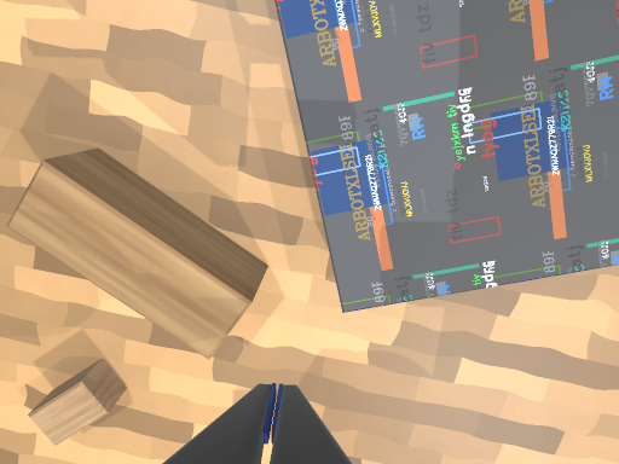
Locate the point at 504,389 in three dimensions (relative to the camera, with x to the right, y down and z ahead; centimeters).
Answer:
(9.4, 7.6, 24.7)

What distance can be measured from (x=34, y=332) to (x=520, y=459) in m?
0.251

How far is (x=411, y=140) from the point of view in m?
0.180

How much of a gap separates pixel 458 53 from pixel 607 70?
49 millimetres

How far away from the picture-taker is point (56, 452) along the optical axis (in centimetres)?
27.4

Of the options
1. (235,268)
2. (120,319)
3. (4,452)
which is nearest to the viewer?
(235,268)

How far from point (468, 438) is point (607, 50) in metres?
0.185

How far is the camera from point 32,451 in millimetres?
275

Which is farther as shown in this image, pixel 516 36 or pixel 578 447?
pixel 578 447

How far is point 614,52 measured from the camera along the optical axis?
0.553ft

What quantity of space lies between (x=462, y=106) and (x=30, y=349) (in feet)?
0.768

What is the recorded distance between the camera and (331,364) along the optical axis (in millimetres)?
249

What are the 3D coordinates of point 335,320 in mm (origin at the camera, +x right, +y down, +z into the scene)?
(12, 42, 243)

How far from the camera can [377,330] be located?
0.797 feet

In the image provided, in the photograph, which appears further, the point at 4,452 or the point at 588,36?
the point at 4,452

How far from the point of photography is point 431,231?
18.8cm

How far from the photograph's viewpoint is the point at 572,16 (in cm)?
16.7
